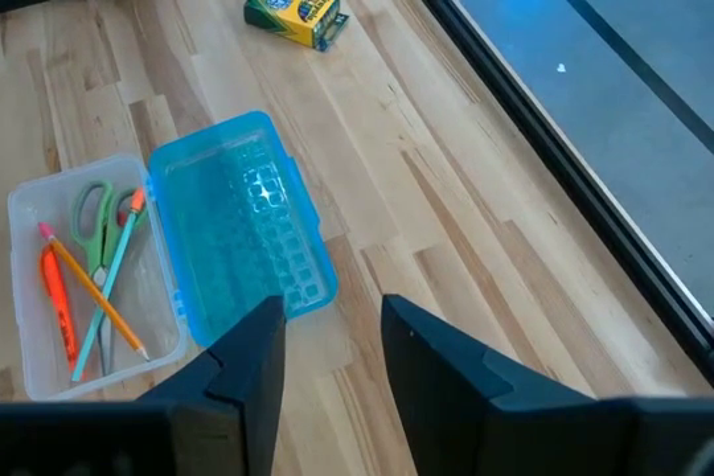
The orange pencil near <94, 294>, left or right of the fingertips, and how much (mm)? Leave out the unit. Positive means right.
-201
fingertips to the orange pencil near <94, 294>, forward component along the tool axis only (mm)? Leave out the unit.
257
